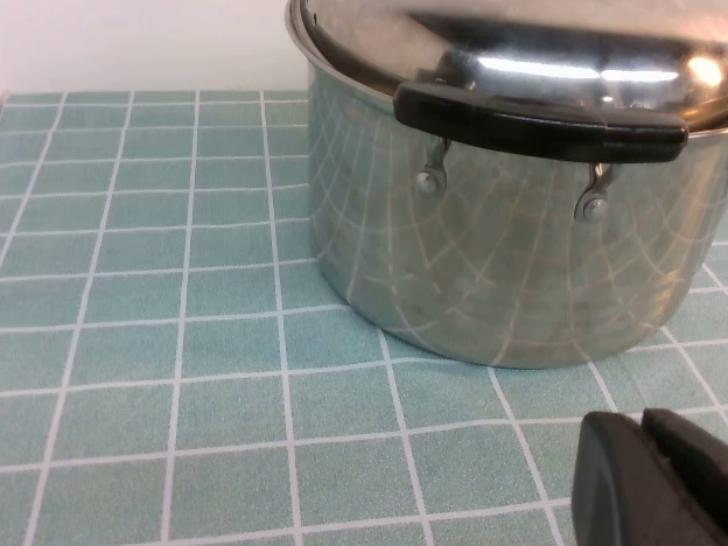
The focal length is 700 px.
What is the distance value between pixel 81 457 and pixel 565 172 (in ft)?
0.728

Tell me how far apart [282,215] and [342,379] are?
140mm

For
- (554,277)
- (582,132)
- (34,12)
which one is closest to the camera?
(582,132)

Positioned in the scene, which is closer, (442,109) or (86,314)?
(442,109)

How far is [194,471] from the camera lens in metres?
0.286

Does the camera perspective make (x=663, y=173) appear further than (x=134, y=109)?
No

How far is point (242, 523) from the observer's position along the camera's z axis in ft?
0.882

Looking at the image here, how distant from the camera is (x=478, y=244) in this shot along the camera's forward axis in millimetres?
291

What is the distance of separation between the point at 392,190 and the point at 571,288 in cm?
8.7

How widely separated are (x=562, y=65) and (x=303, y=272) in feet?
0.603

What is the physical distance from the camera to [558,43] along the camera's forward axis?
0.261 meters

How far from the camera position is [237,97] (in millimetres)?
551

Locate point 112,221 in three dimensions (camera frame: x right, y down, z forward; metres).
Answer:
(-0.148, -0.031, 0.418)

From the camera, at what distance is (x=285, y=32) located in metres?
0.553

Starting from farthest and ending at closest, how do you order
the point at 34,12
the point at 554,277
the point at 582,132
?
the point at 34,12, the point at 554,277, the point at 582,132

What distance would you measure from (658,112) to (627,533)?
7.44 inches

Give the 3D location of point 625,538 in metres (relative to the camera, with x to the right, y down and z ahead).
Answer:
(0.029, 0.029, 0.078)

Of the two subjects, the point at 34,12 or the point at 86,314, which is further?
the point at 34,12

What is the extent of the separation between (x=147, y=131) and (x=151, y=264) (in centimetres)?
15.5

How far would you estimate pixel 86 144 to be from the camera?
485 mm

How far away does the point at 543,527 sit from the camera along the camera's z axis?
0.274 meters

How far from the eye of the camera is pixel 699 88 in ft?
0.849

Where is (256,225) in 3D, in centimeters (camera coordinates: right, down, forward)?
(-6.5, -2.8, 42.1)
